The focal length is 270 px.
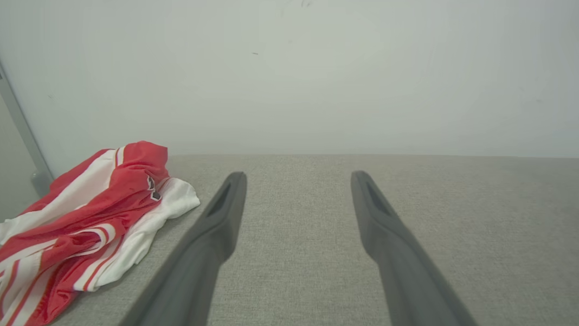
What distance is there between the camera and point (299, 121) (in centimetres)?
63.3

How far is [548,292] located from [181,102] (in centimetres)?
69.8

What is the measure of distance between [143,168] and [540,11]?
0.759 metres

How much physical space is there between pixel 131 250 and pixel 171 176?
18.3cm

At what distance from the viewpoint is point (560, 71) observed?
523 millimetres

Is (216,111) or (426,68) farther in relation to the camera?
(216,111)

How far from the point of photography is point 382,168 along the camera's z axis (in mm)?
419

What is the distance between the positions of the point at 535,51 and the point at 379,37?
0.342m

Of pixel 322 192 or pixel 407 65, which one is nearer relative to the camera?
pixel 322 192

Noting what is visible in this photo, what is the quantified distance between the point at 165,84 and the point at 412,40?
0.551 meters

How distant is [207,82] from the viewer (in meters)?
0.611

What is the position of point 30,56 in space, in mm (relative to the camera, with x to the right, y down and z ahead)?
(-600, -246, 620)

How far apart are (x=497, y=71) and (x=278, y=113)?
498mm

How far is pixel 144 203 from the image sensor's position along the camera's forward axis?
0.304 metres

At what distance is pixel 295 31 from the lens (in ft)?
1.783

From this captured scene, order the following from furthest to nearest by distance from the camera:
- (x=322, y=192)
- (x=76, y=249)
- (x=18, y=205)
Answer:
(x=18, y=205) → (x=322, y=192) → (x=76, y=249)

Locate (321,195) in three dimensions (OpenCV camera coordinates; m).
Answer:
(0.043, 0.044, 0.357)

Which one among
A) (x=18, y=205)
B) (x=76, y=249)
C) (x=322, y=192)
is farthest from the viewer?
(x=18, y=205)

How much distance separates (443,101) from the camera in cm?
57.8

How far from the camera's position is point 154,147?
322 mm

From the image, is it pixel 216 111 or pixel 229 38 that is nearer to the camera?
pixel 229 38

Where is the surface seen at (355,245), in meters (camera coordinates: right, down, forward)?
(0.069, 0.086, 0.273)

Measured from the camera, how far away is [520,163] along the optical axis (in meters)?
0.421
